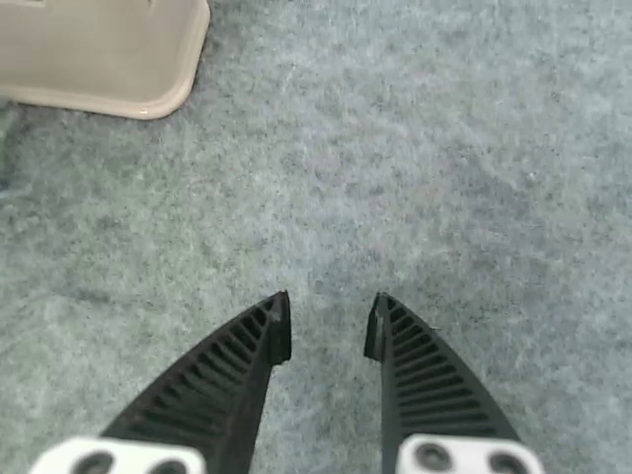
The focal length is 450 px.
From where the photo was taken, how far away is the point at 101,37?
153 millimetres

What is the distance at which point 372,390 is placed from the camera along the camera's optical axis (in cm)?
15.7

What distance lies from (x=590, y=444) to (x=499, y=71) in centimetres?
15.2

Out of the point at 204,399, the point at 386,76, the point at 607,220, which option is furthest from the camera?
the point at 386,76

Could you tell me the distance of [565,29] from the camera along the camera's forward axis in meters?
0.208

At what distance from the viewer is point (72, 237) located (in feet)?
0.579

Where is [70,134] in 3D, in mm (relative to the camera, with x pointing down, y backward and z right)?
(-41, -192, -103)

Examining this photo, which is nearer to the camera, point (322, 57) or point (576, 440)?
point (576, 440)

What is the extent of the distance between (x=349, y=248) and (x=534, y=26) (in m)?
0.140

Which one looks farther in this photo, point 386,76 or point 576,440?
point 386,76

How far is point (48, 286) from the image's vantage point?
0.170 m

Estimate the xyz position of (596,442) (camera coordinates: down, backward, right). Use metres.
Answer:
(0.071, -0.151, 0.096)

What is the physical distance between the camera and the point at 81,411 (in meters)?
0.155

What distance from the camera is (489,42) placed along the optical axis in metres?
0.206

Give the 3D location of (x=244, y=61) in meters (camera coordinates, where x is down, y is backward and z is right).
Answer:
(-0.077, -0.204, -0.031)

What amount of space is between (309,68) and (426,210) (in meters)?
0.083

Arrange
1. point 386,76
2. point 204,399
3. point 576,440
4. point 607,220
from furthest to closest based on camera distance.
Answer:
1. point 386,76
2. point 607,220
3. point 576,440
4. point 204,399

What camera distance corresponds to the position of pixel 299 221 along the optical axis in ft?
0.584

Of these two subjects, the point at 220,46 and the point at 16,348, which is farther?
the point at 220,46

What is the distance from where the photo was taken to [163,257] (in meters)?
0.174

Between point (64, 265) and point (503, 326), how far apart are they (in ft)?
0.544

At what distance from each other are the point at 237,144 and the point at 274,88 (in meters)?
0.032

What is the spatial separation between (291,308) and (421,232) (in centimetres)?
5.8
